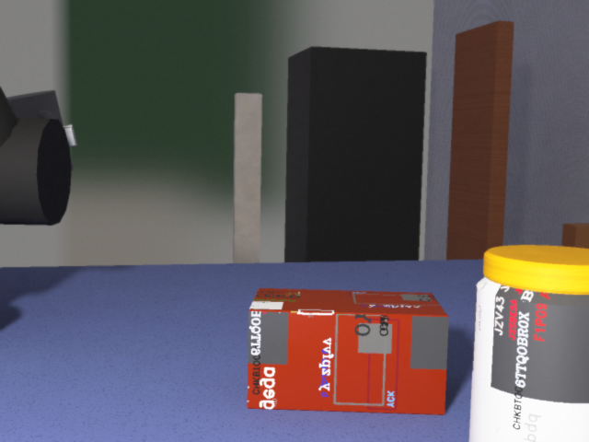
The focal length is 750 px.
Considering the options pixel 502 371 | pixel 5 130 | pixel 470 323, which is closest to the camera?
pixel 502 371

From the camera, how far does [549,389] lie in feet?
1.247

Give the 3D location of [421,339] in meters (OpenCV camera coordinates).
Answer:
(0.084, 0.078, 0.493)

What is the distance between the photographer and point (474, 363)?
42.2 centimetres

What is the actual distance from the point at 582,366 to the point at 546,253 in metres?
0.068

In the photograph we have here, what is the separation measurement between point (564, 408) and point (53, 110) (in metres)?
0.765

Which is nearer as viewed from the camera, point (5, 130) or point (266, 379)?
point (266, 379)

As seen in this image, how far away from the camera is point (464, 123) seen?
2491mm

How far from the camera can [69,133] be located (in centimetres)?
90.3

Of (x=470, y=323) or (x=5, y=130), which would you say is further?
(x=470, y=323)

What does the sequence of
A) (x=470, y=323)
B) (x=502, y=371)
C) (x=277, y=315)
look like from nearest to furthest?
(x=502, y=371)
(x=277, y=315)
(x=470, y=323)

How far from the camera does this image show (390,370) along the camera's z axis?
0.496 m

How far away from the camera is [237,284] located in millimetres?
931

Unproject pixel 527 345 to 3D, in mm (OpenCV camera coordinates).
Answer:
(119, 64, 383)

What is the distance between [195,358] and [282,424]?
15.9cm

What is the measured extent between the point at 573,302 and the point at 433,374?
0.143 meters

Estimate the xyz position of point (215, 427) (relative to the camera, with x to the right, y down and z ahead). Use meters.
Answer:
(-0.049, 0.129, 0.469)

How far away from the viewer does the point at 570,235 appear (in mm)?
2487

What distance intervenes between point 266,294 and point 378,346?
0.097 m

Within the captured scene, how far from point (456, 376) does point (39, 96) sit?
24.86 inches

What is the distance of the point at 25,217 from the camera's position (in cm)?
69.8

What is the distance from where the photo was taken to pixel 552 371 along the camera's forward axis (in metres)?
0.379

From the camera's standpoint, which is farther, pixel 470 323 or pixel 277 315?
pixel 470 323
